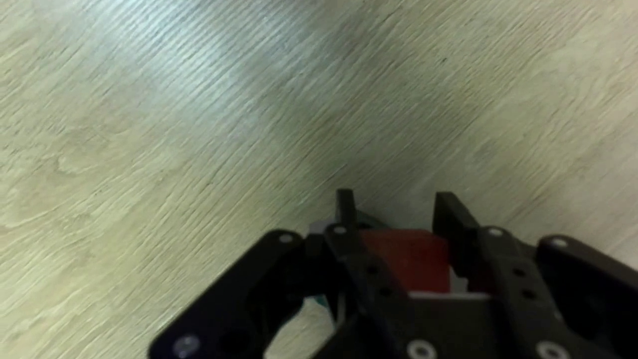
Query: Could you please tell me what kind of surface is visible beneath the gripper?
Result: A light wood-grain surface
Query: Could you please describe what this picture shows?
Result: A black mechanical gripper reaches in from the bottom of the view with a red block-like object between its fingers, above a pale wood-grain surface.
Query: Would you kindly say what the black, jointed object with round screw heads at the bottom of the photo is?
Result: A gripper
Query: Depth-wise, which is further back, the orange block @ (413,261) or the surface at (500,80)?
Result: the surface at (500,80)
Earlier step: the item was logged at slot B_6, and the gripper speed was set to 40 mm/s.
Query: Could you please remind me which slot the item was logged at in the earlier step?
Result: The item was logged at slot B_6.
